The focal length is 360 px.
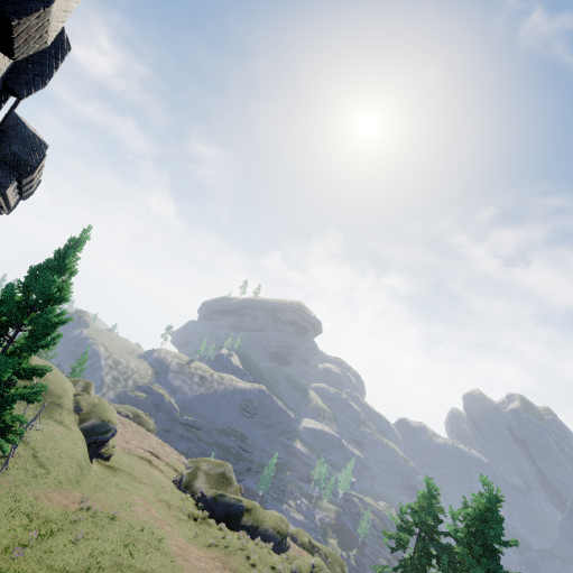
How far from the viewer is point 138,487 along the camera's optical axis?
4036 centimetres

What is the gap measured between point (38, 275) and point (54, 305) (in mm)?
1481

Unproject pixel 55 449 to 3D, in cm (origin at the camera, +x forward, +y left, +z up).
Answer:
(3373, 2204, -1527)

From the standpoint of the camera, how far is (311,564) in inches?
1240

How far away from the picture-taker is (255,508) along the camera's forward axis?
40.1 meters

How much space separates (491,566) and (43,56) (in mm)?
32824

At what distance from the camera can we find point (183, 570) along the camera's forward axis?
26278 millimetres

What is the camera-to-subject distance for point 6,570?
17.3 m

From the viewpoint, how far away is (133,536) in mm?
27601

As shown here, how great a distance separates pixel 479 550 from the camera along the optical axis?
24550 millimetres

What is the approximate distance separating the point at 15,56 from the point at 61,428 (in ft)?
145

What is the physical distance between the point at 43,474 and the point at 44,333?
21.7 meters

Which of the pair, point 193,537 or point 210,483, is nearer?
point 193,537

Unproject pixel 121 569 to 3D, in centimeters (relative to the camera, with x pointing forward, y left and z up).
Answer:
(2263, 1032, -1738)

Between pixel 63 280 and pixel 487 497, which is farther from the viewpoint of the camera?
pixel 487 497

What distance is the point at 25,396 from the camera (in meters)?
13.8

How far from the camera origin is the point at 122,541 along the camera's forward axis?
2607 centimetres

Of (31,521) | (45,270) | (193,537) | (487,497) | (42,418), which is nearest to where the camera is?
(45,270)

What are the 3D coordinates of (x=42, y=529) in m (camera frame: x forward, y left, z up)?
(22.27, 15.26, -14.98)

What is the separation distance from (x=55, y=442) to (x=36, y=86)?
38078mm

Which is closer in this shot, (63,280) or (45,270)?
(45,270)

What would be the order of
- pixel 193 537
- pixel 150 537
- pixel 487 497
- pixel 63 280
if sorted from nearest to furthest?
pixel 63 280 < pixel 487 497 < pixel 150 537 < pixel 193 537

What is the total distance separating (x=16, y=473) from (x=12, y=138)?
2521 centimetres
